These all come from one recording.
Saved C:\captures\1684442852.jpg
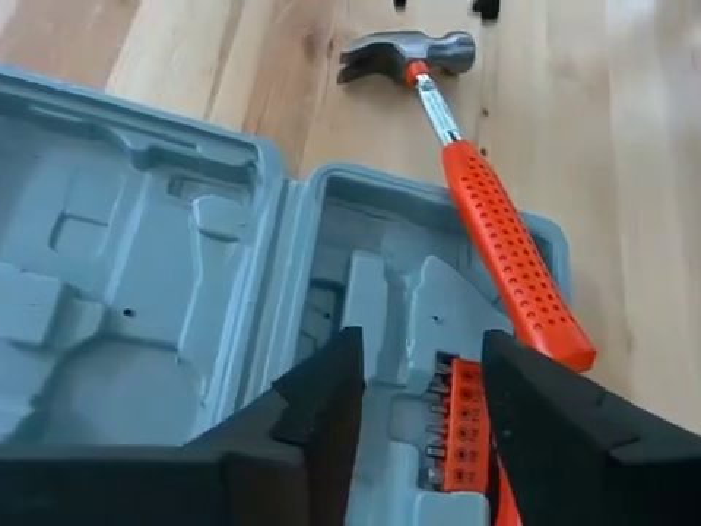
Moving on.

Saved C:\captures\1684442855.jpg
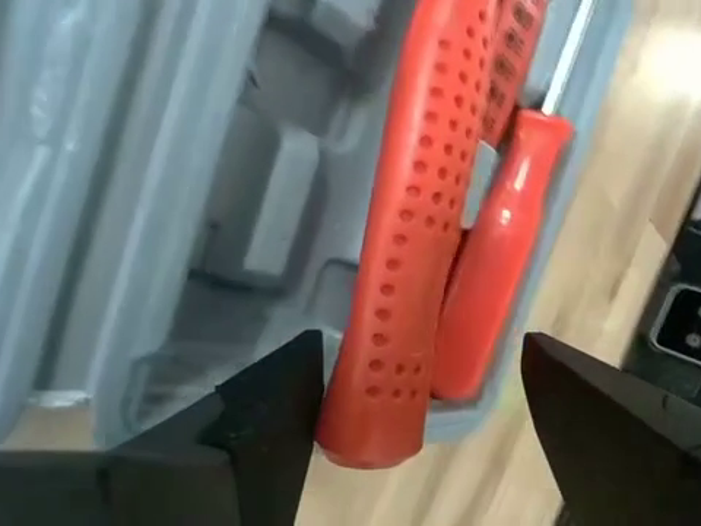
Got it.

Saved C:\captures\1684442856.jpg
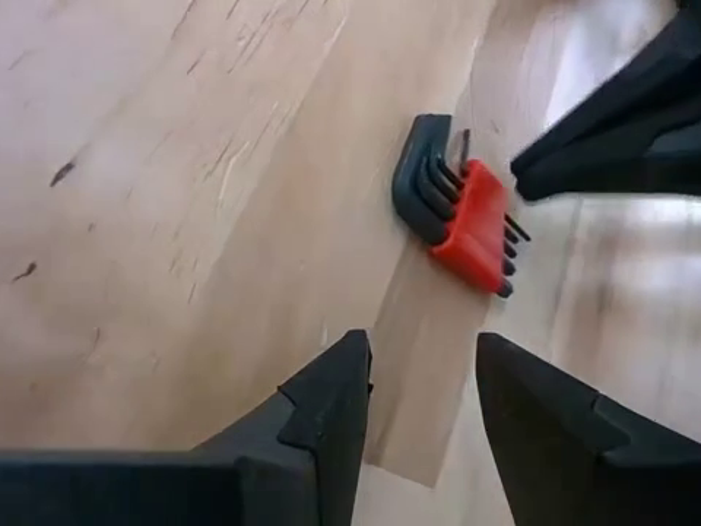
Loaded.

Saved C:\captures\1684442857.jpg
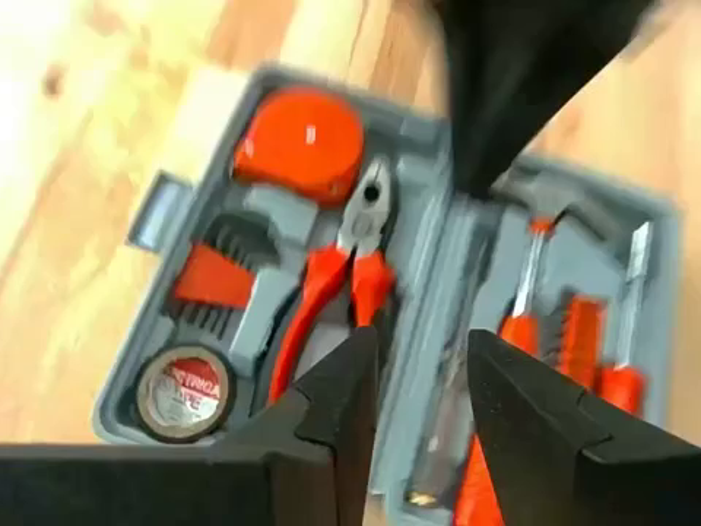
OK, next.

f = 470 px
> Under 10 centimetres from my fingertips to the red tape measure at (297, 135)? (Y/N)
N
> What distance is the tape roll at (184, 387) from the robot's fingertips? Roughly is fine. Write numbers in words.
fourteen centimetres
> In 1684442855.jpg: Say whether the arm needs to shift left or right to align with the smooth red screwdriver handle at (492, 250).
right
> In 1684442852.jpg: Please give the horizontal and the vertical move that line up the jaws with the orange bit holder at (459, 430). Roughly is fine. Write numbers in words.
two centimetres to the right and six centimetres down
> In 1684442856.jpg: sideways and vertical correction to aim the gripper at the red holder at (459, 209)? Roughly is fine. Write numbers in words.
one centimetre to the right and two centimetres up
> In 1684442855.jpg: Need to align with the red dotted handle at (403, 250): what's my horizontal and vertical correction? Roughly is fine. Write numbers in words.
one centimetre to the left and three centimetres up
